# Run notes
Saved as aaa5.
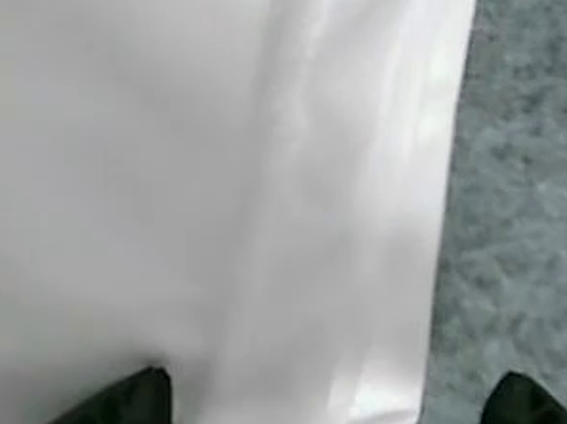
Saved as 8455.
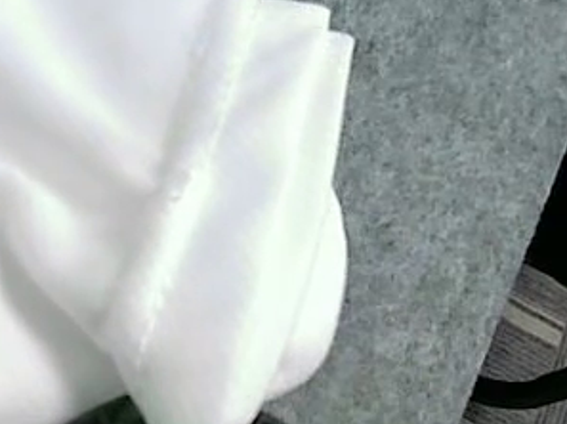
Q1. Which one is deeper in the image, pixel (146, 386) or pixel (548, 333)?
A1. pixel (548, 333)

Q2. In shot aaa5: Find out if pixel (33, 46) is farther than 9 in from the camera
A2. No

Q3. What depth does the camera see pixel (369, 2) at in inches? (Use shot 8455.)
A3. 10.2

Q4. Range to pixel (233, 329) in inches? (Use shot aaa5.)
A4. 5.1

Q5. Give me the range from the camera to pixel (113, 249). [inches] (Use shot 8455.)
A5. 4.6

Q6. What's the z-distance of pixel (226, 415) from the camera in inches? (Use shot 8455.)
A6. 4.4

